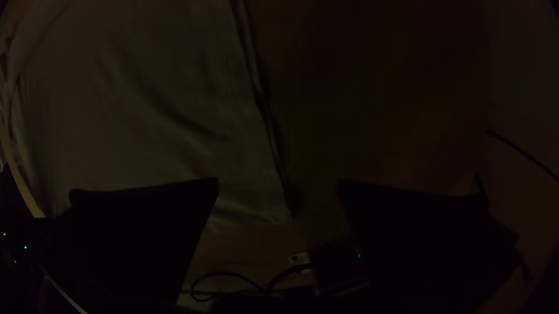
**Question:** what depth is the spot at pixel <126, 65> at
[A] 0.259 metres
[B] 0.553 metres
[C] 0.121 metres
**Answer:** [C]

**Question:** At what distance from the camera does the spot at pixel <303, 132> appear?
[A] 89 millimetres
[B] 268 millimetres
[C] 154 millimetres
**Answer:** [C]

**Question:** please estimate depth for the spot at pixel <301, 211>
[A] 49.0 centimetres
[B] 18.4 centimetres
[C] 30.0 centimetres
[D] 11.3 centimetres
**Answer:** [B]

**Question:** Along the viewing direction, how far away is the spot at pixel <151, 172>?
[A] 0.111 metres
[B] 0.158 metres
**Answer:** [B]

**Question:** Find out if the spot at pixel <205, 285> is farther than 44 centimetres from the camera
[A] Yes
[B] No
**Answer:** [B]

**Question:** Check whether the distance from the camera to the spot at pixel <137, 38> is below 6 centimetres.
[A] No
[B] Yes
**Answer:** [A]

